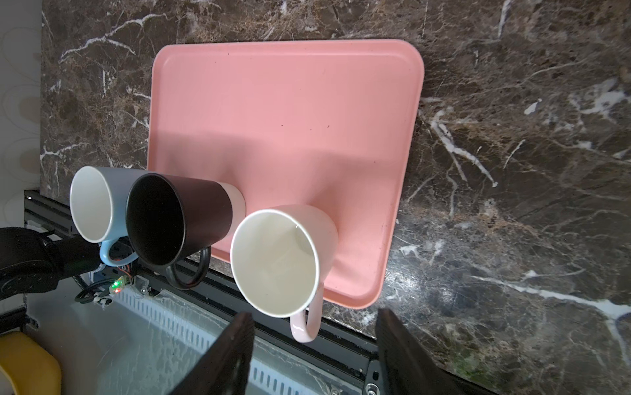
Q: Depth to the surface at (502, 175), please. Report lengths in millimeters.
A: It's roughly 205 mm from the lens.
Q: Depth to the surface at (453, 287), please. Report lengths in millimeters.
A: It's roughly 225 mm from the lens.
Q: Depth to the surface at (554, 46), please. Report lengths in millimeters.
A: It's roughly 188 mm from the lens.
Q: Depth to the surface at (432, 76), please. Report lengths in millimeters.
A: It's roughly 220 mm from the lens.
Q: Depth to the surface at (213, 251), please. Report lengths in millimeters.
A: It's roughly 322 mm from the lens.
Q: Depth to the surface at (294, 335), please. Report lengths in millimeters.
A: It's roughly 188 mm from the lens.
